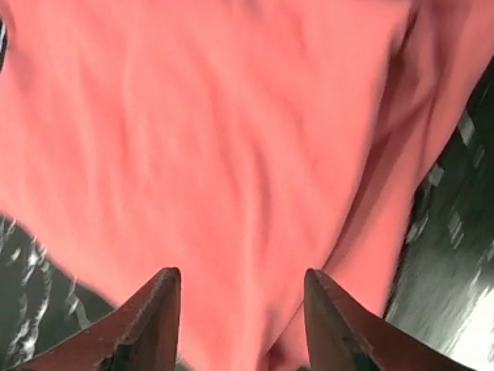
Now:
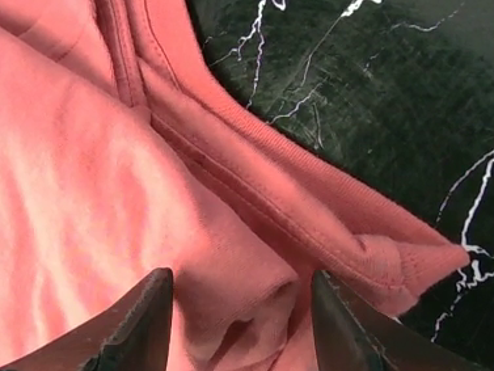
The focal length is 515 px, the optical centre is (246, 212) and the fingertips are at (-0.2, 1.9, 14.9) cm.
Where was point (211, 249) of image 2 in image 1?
[361, 7]
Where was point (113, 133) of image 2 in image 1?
out of view
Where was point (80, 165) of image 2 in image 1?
[244, 13]
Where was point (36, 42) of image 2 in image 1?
out of view
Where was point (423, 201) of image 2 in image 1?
out of view
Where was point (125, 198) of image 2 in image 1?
[286, 17]
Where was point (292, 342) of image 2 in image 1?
[446, 74]
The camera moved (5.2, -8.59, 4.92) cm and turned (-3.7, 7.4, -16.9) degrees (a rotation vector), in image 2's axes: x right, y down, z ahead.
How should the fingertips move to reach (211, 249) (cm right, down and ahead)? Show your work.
Same point in image 1: (361, 7)
Lens distortion: small
Corrected for the turn = (361, 7) rotated by (3.7, -7.4, 16.9) degrees = (355, 7)
Disparity in y = 7 - 249 = -242 px
Pixels from centre = 7 - 212 = -205 px
Depth = (focal length * move down - pixels from centre * move ahead) / disparity = (515 * (-8.59) - (-205) * 4.92) / (-242) = (-4423.85 - (-1008.6)) / (-242) = -3415.25 / (-242) = 14.1 cm
Right of the camera = (x - centre x) * depth / focal length = (211 - 246) * 14.1 / 515 = -1.0 cm
Down from the camera = (y - centre y) * depth / focal length = (249 - 212) * 14.1 / 515 = 1.0 cm
From the fingertips = (right, down, depth) - fingertips = (-1.0, 1.0, 14.1) - (-0.2, 1.9, 14.9) = (-0.8, -0.9, -0.8) cm
Is that point where the fingertips would close? maybe
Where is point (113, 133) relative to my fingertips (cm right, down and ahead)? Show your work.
Same point in image 1: out of view, so can't triangulate
Depth by eye ~ 16.3 cm
Right of the camera = (x - centre x) * depth / focal length = (113 - 246) * 16.3 / 515 = -4.2 cm
Down from the camera = (y - centre y) * depth / focal length = (133 - 212) * 16.3 / 515 = -2.5 cm
From the fingertips = (right, down, depth) - fingertips = (-4.2, -2.5, 16.3) - (-0.2, 1.9, 14.9) = (-4.0, -4.4, 1.4) cm
Is that point where the fingertips would close? no
